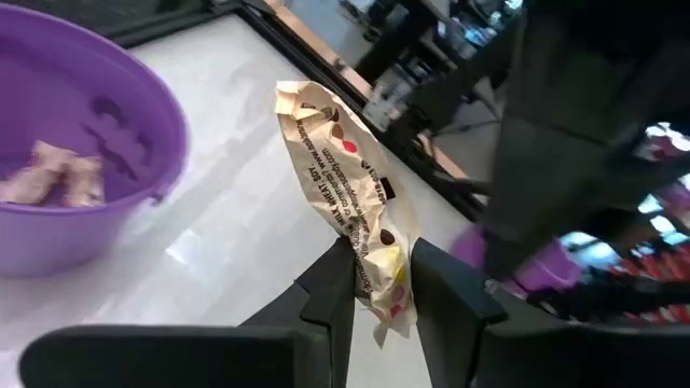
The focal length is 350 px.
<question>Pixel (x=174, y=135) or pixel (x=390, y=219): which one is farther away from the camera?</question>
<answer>pixel (x=174, y=135)</answer>
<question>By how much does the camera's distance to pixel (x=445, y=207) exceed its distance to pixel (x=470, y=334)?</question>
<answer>around 63 cm</answer>
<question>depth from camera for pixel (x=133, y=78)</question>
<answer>around 25 cm</answer>
